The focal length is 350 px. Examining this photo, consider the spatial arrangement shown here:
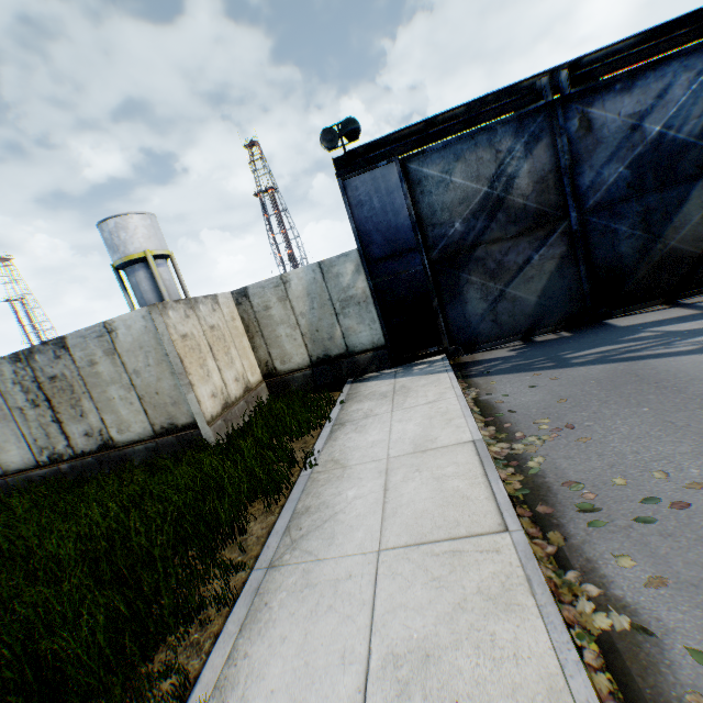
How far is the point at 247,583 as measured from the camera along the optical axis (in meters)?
3.89

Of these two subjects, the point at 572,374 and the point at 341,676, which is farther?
the point at 572,374

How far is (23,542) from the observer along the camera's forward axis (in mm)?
5883

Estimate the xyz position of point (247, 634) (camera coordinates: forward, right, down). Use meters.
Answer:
(3.27, -0.97, 2.63)

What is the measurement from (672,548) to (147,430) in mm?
9370

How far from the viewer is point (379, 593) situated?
3256 millimetres

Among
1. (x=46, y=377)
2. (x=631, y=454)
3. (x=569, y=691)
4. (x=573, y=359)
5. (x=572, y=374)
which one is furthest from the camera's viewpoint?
(x=46, y=377)

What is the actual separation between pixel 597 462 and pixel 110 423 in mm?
9840

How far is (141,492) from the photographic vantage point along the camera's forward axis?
21.3ft

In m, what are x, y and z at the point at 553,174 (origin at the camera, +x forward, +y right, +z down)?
(8.88, 5.09, -4.48)

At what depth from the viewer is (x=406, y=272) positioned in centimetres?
979

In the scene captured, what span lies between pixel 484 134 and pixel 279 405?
28.4 feet

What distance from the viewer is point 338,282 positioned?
1021cm

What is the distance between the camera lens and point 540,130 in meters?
8.70

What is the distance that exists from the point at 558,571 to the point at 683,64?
11.3 meters

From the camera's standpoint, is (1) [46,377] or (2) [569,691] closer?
(2) [569,691]

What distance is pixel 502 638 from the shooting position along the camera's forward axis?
2.58m

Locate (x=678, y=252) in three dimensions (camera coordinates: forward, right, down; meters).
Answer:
(8.81, 8.19, -2.49)

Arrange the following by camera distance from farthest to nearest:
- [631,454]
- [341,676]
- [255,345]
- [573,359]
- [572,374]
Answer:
[255,345] > [573,359] > [572,374] > [631,454] > [341,676]

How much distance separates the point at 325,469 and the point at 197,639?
8.84 ft

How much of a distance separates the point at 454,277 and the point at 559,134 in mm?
4134

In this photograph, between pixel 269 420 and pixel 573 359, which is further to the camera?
pixel 269 420

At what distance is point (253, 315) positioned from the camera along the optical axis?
10.8 meters
